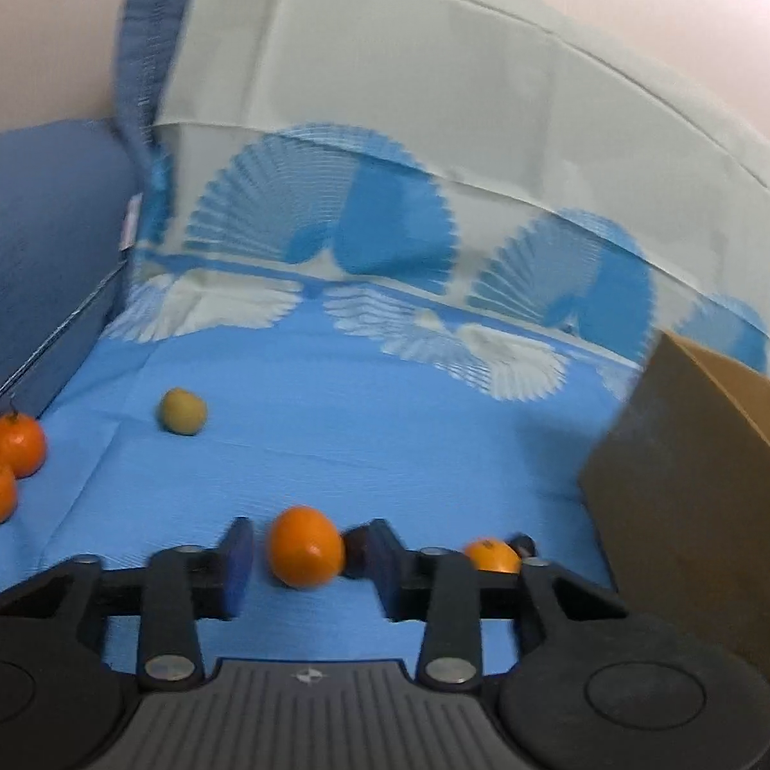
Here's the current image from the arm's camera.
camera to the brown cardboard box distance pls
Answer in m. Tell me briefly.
Around 0.190 meters.

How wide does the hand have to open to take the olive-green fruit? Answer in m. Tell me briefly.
Maybe 0.030 meters.

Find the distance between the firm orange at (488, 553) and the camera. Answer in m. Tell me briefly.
0.223 meters.

